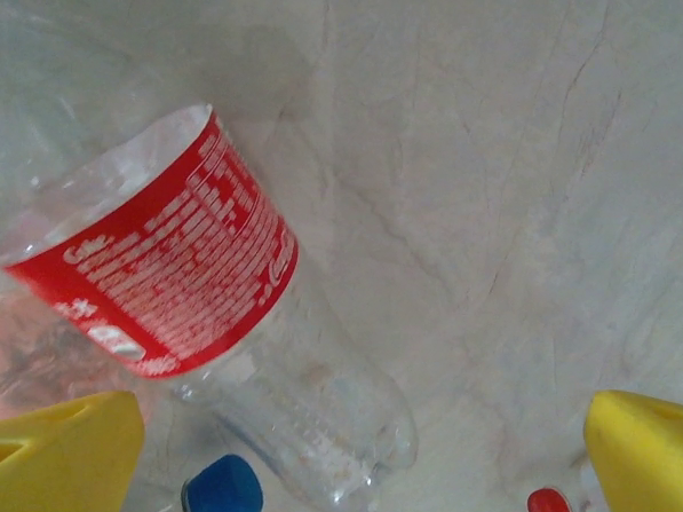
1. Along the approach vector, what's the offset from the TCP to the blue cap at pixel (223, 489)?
The blue cap at pixel (223, 489) is 5.7 cm ahead.
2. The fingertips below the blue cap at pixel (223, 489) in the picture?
No.
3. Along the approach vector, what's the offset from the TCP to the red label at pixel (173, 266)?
The red label at pixel (173, 266) is 1.9 cm ahead.
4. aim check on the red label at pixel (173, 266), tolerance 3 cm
no
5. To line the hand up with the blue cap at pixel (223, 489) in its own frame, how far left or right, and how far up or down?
To center the blue cap at pixel (223, 489) on the tool axis, the gripper moves 5.9 cm to the left and 10.5 cm down.
